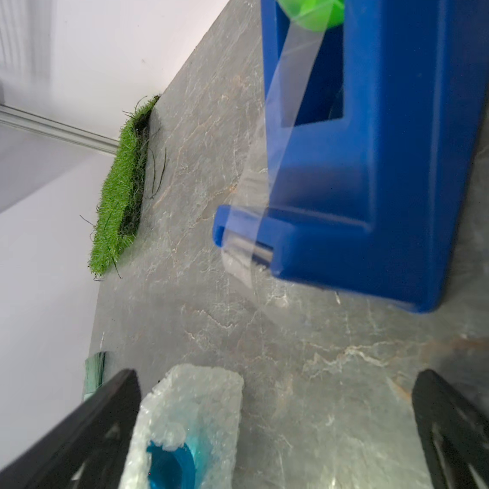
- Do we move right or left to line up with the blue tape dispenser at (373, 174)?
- Right
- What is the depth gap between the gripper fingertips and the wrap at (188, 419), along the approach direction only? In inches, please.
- 1.4 inches
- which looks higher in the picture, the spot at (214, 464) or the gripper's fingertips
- The gripper's fingertips
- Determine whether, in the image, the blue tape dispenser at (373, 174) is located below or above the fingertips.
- Above
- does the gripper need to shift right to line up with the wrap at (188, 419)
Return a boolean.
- False
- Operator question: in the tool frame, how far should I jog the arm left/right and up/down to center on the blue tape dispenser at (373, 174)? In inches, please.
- Right: 1.0 inches, up: 2.6 inches
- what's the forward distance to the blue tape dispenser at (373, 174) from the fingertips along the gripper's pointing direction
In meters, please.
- 0.007 meters
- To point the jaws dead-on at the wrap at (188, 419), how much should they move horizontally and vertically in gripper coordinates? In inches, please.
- Left: 1.9 inches, down: 2.9 inches
